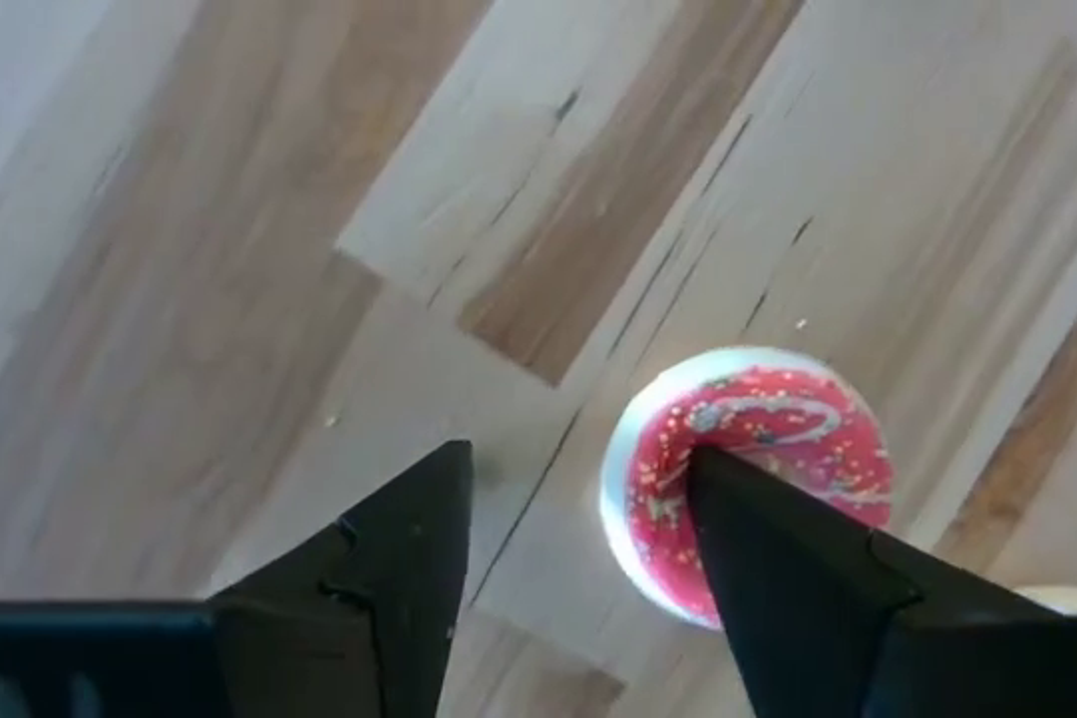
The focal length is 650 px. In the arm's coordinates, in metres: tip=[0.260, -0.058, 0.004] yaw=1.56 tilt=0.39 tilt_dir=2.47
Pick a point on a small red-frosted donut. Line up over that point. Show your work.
Small red-frosted donut: at (768, 449)
Where the gripper would land: (595, 477)
Error right in the image: about 0.025 m
Error up in the image: about 0.005 m
Image right, in the arm's axes = (cos(yaw), sin(yaw)) = (cos(1.56), sin(1.56)) = (0.011, 1.000)
Image up, in the arm's axes = (-sin(yaw), cos(yaw)) = (-1.000, 0.011)
Move = error right * image right + error up * image up = 0.025 * (0.011, 1.000) + 0.005 * (-1.000, 0.011) = (-0.005, 0.025) m
Goal = tip + move = (0.260, -0.058) + (-0.005, 0.025) = (0.255, -0.033) m
Distance to move = sqrt((-0.005)^2 + 0.025^2) = 0.025 m
Lined up already (within 0.02 m)? 0.025 >= 0.02, so no
